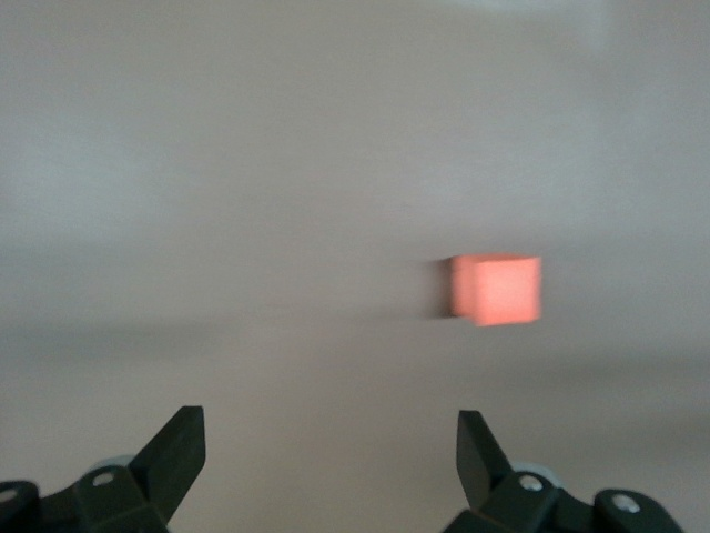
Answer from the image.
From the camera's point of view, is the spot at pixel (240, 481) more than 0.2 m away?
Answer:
yep
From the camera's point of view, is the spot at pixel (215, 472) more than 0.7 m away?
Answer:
nope
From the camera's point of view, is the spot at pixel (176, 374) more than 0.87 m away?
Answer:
nope
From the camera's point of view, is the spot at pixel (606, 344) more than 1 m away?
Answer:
nope
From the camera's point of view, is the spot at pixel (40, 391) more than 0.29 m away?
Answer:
yep
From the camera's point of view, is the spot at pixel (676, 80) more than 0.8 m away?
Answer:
nope
